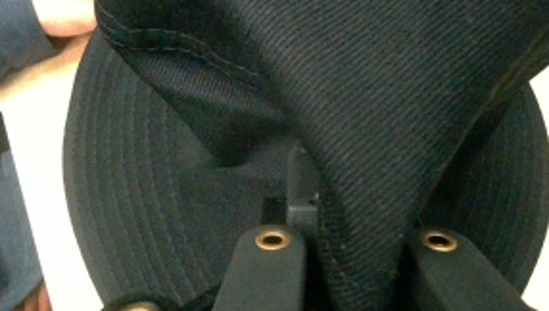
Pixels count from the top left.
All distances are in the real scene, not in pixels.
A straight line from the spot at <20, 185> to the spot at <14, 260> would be 3.1 inches long.
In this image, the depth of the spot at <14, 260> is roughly 17.4 inches.
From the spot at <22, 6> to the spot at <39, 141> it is 5.3 inches.
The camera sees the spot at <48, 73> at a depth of 18.6 inches.
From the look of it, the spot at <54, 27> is 16.5 inches from the camera.
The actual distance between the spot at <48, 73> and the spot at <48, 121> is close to 2.3 inches.
